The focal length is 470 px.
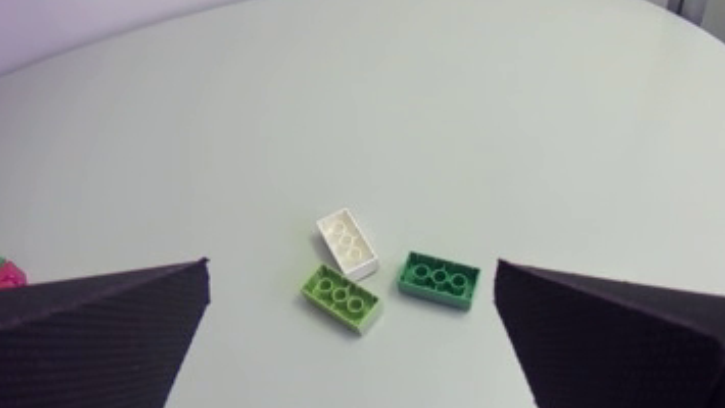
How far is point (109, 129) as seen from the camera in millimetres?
598

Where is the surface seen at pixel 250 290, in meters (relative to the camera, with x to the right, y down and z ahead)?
(-0.103, 0.081, 0.416)

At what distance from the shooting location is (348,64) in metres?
0.60

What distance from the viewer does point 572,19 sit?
1.950ft

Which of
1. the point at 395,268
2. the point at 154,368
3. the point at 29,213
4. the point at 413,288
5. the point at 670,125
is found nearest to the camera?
the point at 154,368

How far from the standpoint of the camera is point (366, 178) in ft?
1.56

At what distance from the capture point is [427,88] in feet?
1.79

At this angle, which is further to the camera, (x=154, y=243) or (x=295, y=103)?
(x=295, y=103)

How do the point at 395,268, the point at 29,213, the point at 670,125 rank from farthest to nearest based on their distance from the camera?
the point at 29,213, the point at 670,125, the point at 395,268

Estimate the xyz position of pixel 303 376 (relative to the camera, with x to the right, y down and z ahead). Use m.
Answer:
(-0.048, 0.142, 0.361)

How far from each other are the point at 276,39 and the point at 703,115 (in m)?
0.61

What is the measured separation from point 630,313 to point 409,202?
38.4cm

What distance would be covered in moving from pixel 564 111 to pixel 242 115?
0.39 metres

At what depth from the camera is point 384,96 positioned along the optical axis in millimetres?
545

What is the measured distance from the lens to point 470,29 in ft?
1.99

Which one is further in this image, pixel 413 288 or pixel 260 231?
pixel 260 231

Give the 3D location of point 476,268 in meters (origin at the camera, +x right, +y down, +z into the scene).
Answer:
(0.093, 0.054, 0.371)

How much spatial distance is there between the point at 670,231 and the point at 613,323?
15.72 inches

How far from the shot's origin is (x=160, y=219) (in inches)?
18.99

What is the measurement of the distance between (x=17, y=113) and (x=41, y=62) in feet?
0.58

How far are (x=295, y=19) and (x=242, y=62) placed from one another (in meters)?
0.12

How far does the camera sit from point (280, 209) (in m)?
0.47
